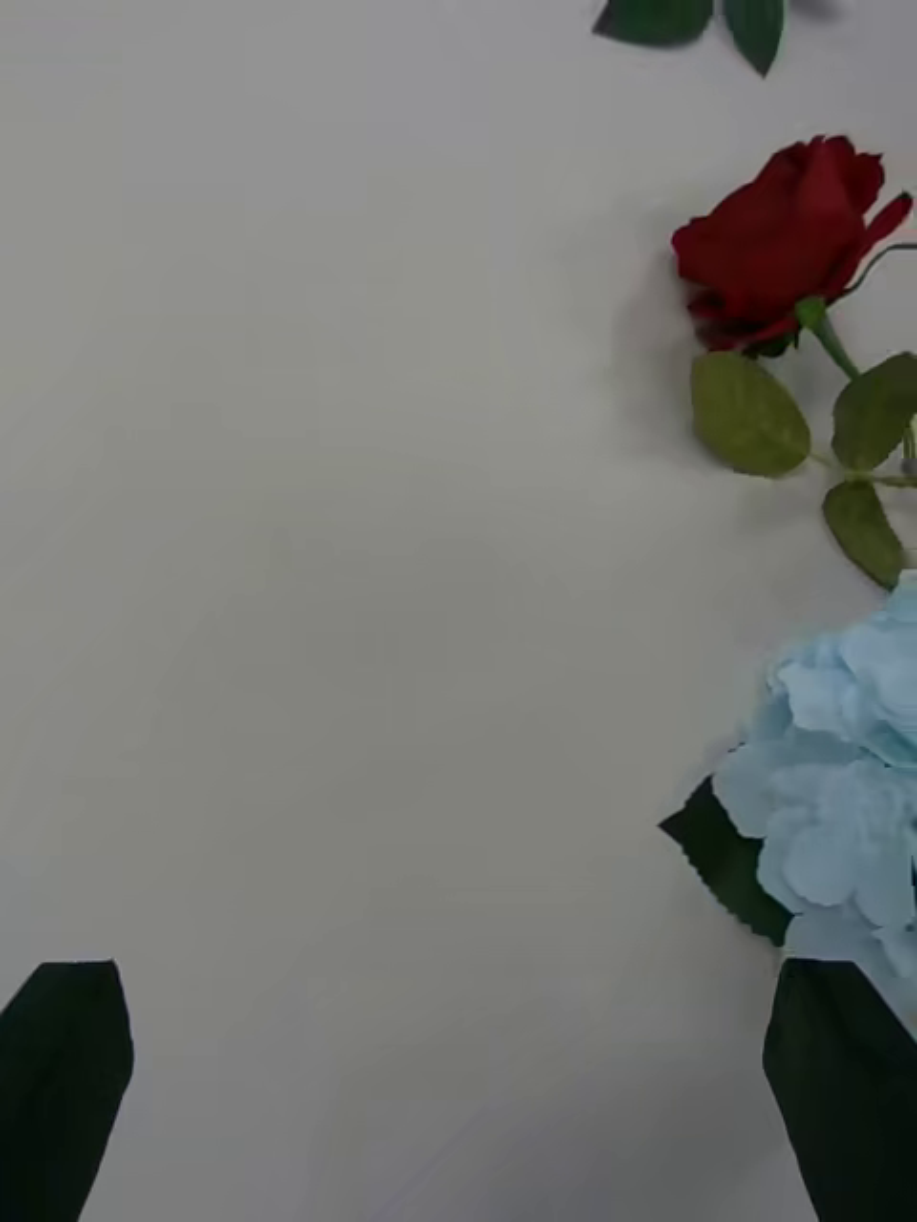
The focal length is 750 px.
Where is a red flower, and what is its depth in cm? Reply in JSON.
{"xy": [788, 241], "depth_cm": 29.1}
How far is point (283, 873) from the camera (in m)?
0.25
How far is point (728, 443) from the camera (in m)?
0.32
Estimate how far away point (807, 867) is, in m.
0.23
